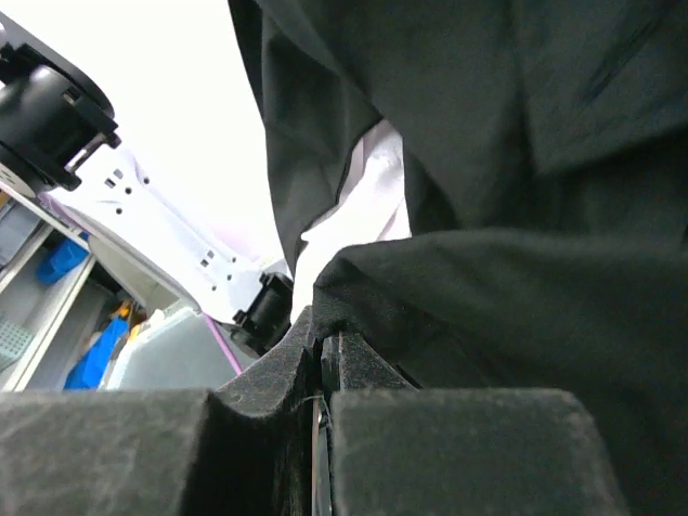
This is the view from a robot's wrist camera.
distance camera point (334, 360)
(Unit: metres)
About 0.094 m.
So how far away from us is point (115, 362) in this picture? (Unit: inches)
Around 35.9 in.
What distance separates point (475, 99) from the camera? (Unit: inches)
It's about 5.6 in away.
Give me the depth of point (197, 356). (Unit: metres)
The camera is 0.727 m from point (197, 356).
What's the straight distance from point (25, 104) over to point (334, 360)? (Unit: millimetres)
Roughly 329 mm.
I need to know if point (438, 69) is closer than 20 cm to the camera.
yes
